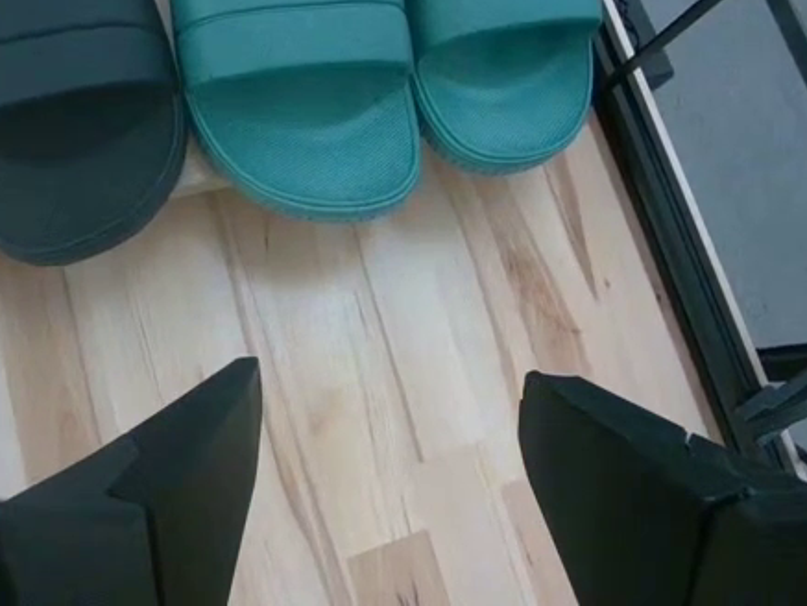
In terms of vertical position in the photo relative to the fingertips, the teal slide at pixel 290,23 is further up.
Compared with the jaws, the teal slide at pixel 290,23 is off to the left.
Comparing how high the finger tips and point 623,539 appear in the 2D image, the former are higher.
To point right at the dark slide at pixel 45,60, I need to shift 4.6 inches left and 2.1 inches up.
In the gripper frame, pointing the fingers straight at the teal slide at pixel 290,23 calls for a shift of 1.1 inches left and 2.6 inches up.
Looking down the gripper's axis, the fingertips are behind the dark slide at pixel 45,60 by 5.5 inches.
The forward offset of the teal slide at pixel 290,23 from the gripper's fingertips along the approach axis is 6.5 inches.
